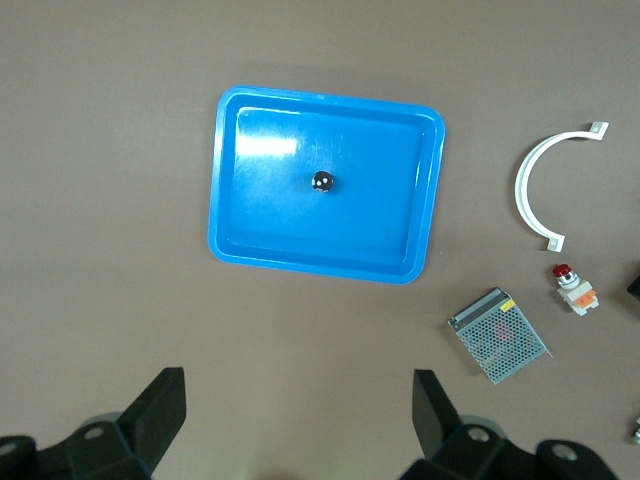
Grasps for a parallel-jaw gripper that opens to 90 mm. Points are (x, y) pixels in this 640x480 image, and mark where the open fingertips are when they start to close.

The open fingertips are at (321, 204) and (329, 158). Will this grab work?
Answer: Yes

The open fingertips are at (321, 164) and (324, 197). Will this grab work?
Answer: Yes

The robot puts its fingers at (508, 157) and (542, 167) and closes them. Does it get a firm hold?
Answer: Yes

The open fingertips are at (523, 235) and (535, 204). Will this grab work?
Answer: Yes

